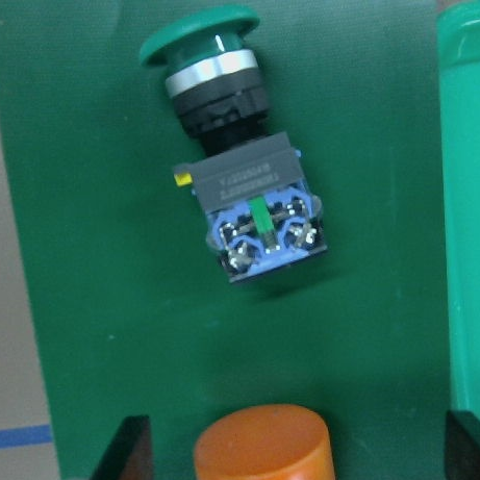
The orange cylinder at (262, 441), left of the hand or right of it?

Left

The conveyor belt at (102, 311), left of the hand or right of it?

Left

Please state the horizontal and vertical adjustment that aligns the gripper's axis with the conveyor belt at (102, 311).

Left by 2.6 inches, up by 1.4 inches

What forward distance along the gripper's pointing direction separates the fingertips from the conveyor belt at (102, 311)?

0.5 inches

